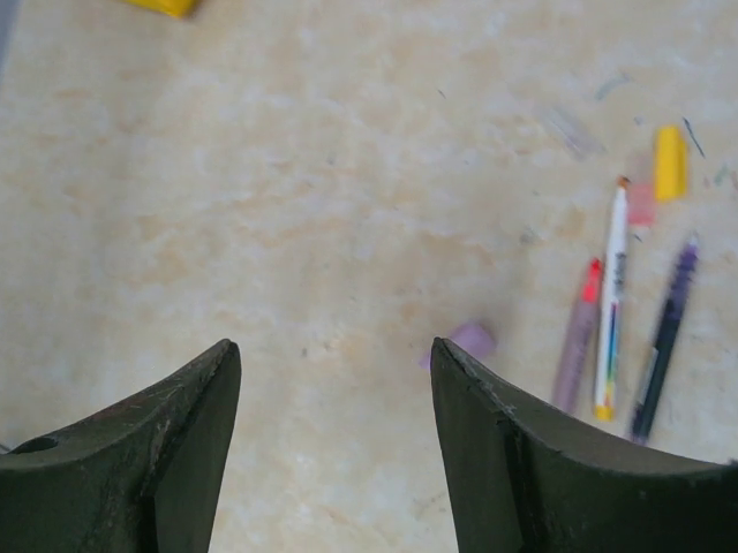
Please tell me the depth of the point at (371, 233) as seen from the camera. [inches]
Around 13.8 in
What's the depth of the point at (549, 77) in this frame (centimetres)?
Around 31.7 cm
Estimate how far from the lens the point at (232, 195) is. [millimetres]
Around 408 mm
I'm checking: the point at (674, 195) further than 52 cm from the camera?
No
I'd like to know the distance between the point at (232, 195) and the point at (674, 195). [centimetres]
Around 30.9 cm
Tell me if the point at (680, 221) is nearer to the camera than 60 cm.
Yes
